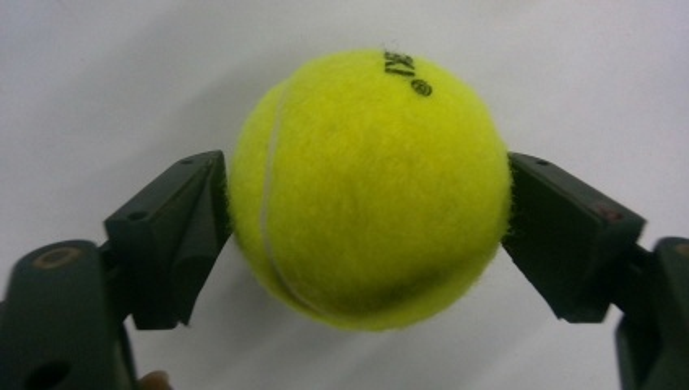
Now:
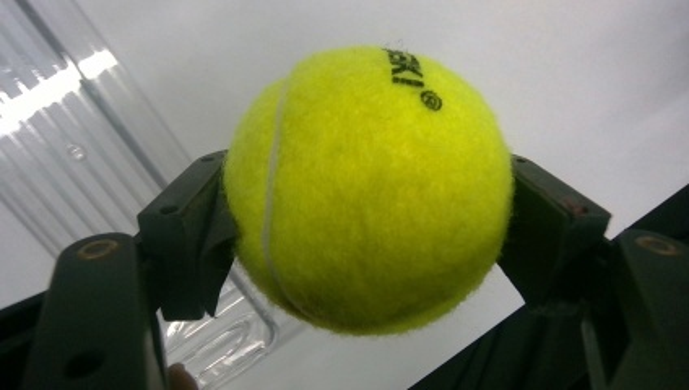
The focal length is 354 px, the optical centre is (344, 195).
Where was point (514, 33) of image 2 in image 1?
[540, 82]
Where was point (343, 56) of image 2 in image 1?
moved
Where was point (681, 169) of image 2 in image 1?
out of view
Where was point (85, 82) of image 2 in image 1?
out of view
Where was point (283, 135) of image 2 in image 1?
moved
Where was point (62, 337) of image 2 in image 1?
on the gripper
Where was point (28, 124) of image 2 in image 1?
out of view
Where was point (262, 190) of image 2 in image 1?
moved
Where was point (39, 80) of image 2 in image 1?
out of view
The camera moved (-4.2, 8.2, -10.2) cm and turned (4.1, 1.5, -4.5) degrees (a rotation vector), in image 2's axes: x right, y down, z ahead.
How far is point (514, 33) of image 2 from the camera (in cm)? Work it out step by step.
In image 1: (540, 82)
Lens distortion: small
Without the rotation = (540, 82) rotated by (-4.1, -1.5, 4.5) degrees = (532, 125)
Disparity in y = 125 - 33 = 92 px
Pixels from centre = 125 - 195 = -70 px
Depth = (focal length · move down - pixels from centre · move ahead) / disparity = (354 · 8.2 - (-70) · (-10.2)) / 92 = (2902.8 - 714) / 92 = 2188.8 / 92 = 23.8 cm
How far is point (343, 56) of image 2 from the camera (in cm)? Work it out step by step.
In image 1: it moved, so can't triangulate
Depth by eye ≈ 7.1 cm
